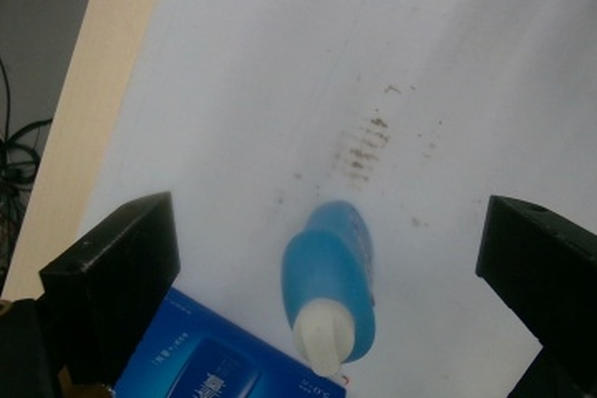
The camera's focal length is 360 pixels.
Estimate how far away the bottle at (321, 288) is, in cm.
21.7
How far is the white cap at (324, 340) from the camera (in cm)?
17.5
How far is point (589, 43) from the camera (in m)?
0.31
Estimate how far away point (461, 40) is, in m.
0.33
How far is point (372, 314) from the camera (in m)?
0.21
